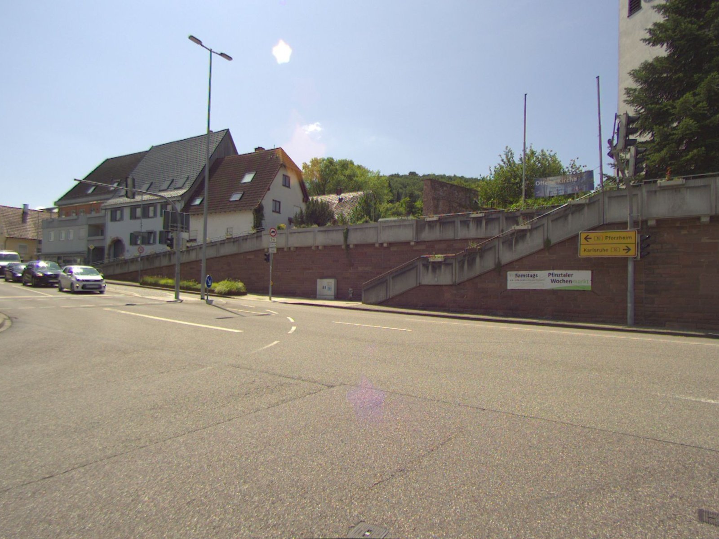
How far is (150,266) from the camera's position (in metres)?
40.8

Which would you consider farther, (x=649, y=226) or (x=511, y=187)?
(x=511, y=187)

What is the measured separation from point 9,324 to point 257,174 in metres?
33.7

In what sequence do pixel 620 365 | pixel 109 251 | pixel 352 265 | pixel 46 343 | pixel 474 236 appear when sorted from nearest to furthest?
pixel 620 365, pixel 46 343, pixel 474 236, pixel 352 265, pixel 109 251

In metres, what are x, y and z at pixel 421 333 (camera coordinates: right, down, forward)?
(1.53, 1.54, 11.03)

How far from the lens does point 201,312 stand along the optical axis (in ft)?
49.8

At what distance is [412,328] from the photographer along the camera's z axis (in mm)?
12257

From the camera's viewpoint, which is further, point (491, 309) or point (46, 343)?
point (491, 309)

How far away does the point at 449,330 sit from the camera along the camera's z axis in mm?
11909

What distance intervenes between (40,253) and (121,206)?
18.0 meters

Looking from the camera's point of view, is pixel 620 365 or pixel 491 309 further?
pixel 491 309

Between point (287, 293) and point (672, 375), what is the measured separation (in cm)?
2544

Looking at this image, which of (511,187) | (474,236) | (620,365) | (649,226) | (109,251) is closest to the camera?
(620,365)

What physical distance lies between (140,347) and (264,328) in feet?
12.2

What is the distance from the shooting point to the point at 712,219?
16552 millimetres

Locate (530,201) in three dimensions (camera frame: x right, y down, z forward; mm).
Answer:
(10366, -3962, 27062)

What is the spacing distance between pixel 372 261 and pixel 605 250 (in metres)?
13.9

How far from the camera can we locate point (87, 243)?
4594 cm

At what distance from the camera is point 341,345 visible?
29.8ft

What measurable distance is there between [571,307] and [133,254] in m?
38.5

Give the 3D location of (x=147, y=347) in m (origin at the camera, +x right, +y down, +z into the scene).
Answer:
(-3.97, 1.40, 8.21)

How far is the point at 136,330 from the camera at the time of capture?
1061 centimetres

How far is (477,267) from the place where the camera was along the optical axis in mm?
21460
